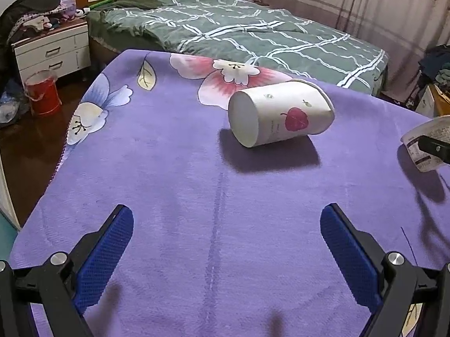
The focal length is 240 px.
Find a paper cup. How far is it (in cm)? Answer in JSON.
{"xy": [279, 112], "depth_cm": 20.1}
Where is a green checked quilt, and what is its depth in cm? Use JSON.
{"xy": [207, 21], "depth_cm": 122.1}
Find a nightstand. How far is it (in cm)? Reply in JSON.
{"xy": [61, 50], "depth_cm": 131.7}
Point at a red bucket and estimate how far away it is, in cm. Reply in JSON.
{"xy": [41, 90], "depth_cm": 118.6}
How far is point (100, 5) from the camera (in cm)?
150.2
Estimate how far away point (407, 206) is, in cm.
19.5
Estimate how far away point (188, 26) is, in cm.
109.5
